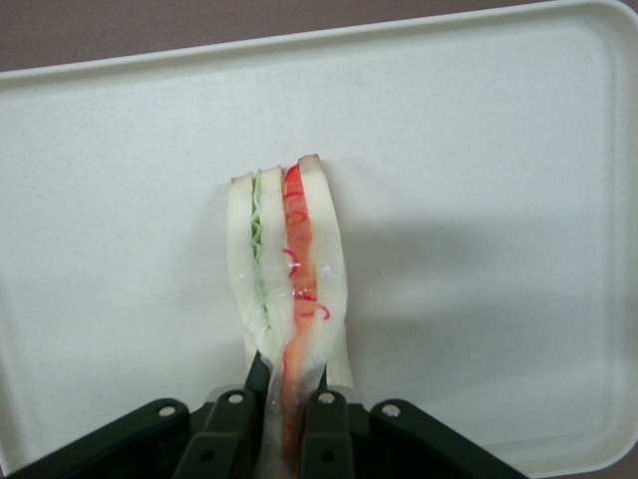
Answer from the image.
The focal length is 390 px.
distance from the sandwich located at (290,269) to the spot at (124,365) is roughly 140 mm
Relative to the sandwich located at (290,269), the tray located at (478,150) is further back by 55 mm.
For the spot at (481,19) versus the spot at (297,297), the deeper object is the spot at (481,19).
Seen from the camera, the spot at (600,97) lies at a depth of 205 mm.
Along the camera's viewing axis, the spot at (465,371) is 230 mm out.
Measured from the camera, the spot at (623,401) is 235 mm away.
